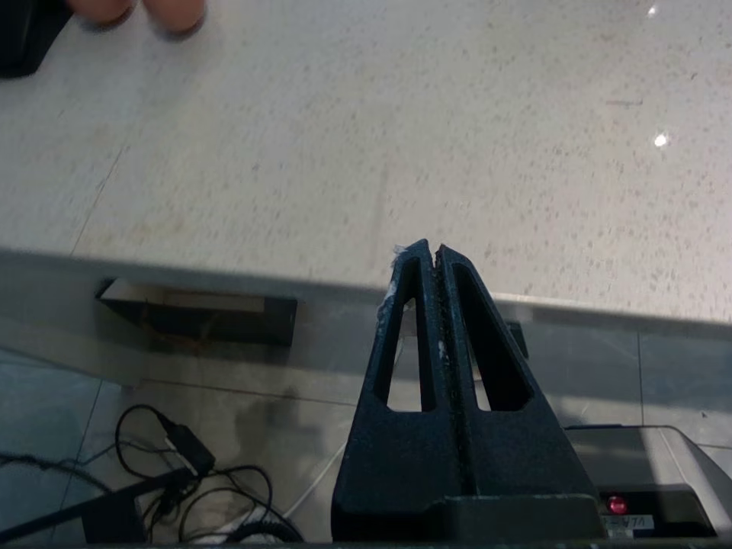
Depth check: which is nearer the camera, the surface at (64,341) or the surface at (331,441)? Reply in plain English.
The surface at (64,341) is closer.
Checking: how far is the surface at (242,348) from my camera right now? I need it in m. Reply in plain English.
Looks like 1.158 metres.
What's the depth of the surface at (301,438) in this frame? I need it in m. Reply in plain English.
The camera is 1.069 metres from the surface at (301,438).
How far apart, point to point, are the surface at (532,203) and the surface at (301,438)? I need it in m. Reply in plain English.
Around 0.891 metres.
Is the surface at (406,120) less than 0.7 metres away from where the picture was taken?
yes
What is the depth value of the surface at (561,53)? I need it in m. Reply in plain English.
Roughly 0.355 metres.
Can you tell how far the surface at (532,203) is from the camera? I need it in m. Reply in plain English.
Estimated at 0.311 metres.
